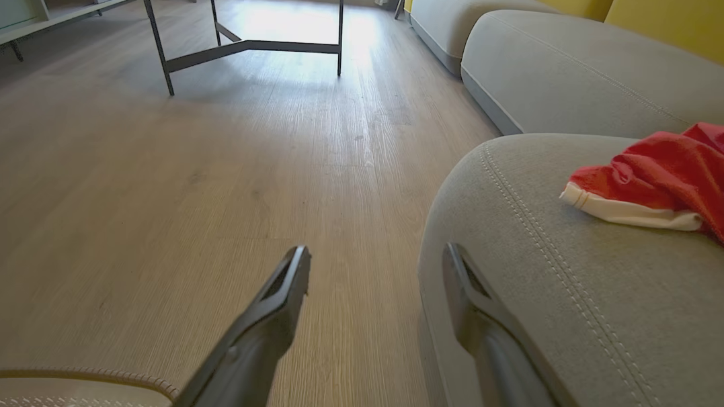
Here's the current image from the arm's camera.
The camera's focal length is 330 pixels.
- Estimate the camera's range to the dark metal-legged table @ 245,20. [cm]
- 223.3 cm
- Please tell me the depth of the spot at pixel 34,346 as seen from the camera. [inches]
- 19.5 in
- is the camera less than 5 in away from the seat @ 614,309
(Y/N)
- N
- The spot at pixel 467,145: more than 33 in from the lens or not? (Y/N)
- Y
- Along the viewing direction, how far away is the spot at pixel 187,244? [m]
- 0.677 m
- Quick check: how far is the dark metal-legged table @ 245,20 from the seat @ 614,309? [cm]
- 258.9 cm
